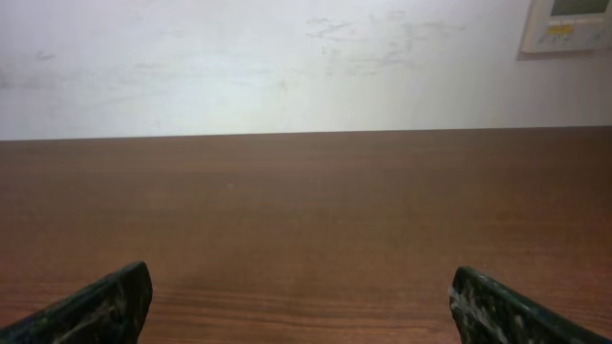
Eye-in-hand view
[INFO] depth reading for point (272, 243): 358 mm
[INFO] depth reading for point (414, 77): 565 mm
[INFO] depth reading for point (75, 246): 373 mm
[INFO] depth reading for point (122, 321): 81 mm
